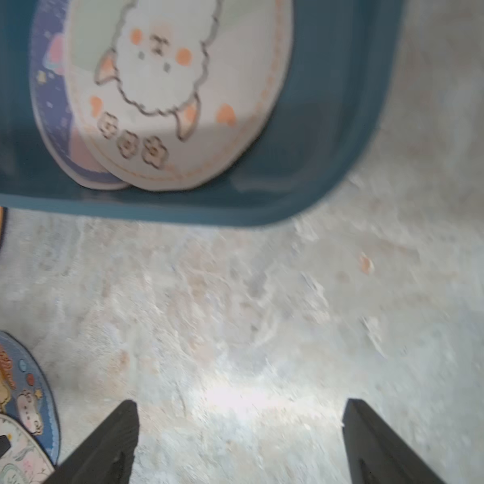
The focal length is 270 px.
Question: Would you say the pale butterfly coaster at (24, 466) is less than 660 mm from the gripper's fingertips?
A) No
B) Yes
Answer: B

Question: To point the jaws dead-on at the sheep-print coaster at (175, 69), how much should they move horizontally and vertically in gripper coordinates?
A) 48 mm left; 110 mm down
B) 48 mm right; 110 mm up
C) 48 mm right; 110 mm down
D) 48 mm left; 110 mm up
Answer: D

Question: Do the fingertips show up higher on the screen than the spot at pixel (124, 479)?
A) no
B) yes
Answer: B

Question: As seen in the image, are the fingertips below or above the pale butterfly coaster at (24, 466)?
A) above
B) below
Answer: A

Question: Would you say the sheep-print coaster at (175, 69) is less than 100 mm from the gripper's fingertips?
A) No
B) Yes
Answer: A

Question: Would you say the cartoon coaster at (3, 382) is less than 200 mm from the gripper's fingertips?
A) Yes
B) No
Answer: B

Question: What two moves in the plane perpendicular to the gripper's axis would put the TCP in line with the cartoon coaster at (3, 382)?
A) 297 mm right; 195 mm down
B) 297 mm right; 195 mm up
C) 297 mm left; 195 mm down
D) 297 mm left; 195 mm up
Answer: C

